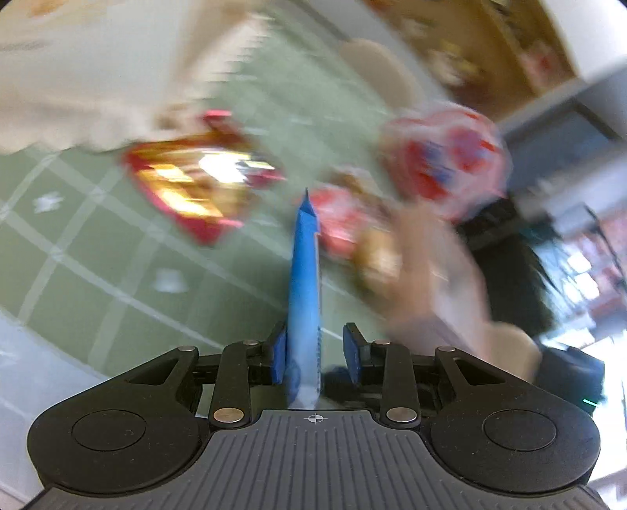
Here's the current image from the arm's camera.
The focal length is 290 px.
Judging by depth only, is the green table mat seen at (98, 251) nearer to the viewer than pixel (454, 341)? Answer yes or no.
yes
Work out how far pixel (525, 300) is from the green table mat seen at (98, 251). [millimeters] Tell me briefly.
approx 2304 millimetres
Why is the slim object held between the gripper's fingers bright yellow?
It isn't yellow; the slim object between the fingers is blue.
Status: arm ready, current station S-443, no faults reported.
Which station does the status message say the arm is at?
Station S-443
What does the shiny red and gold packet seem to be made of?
It looks like shiny foil or metallic plastic wrapping.
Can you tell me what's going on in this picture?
A black gripper holds a slim blue item above a table with a green patterned cover, with shiny wrappers and other blurry items around it.
